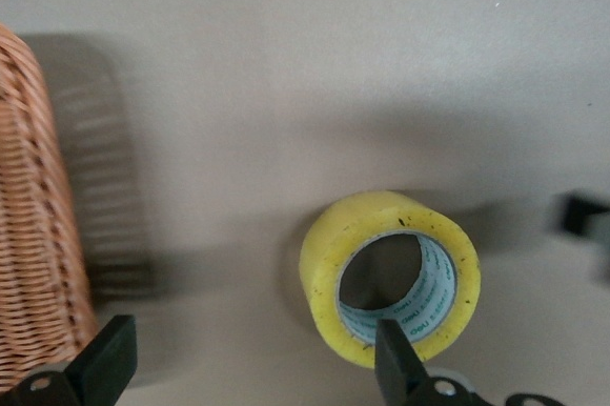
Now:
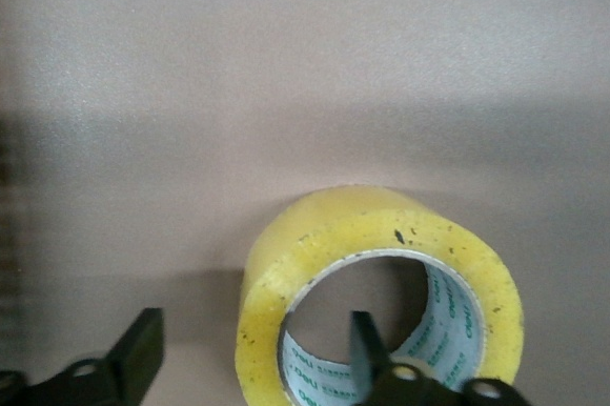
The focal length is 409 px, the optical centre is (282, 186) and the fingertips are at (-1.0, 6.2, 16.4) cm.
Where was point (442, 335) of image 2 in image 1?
[433, 281]
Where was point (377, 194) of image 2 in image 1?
[384, 196]
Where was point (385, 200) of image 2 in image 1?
[390, 200]
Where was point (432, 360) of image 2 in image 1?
[428, 298]
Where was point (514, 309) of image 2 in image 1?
[473, 258]
